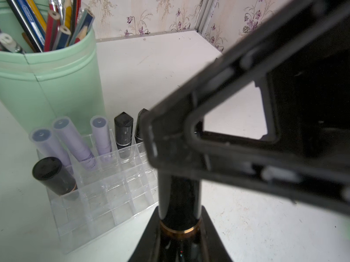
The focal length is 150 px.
Measured from the camera, the surface at (289, 220) is 273 millimetres away.
For the surface at (23, 233) versus the surface at (222, 215), the deeper object is the surface at (222, 215).
Between the surface at (102, 230) and the surface at (20, 105), the more distant from the lens is the surface at (102, 230).
In camera coordinates, the surface at (66, 35) has a depth of 135 millimetres.
